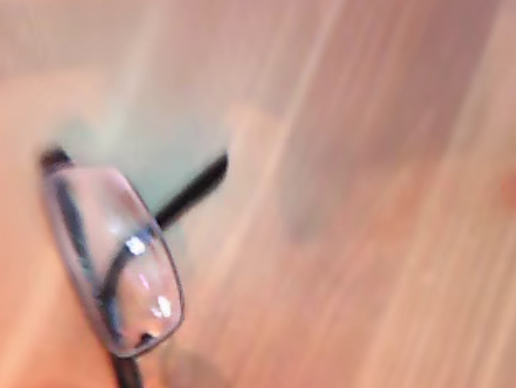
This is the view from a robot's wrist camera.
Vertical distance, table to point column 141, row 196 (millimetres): 0
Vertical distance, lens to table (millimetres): 201
